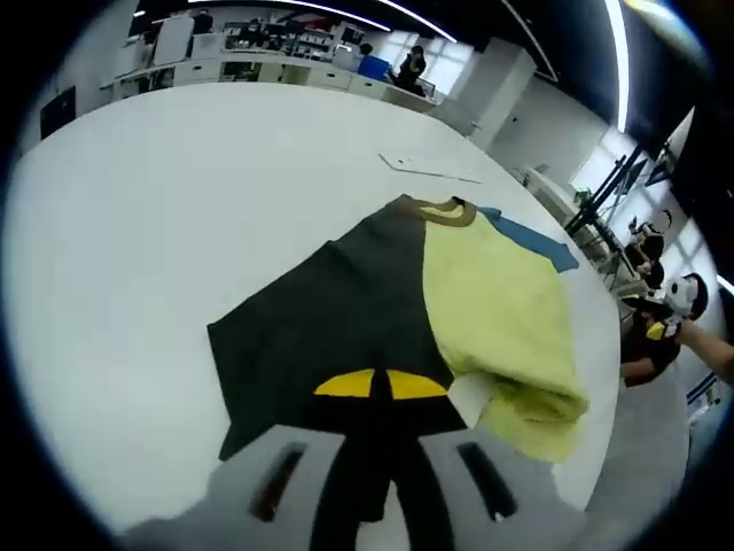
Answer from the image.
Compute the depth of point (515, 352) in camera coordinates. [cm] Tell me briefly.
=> Point (515, 352) appears at a camera distance of 16.7cm.
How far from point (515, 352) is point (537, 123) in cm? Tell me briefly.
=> Measured point to point, point (537, 123) and point (515, 352) are 530.1cm apart.
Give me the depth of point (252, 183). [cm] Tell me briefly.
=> Point (252, 183) is at a depth of 22.4cm.
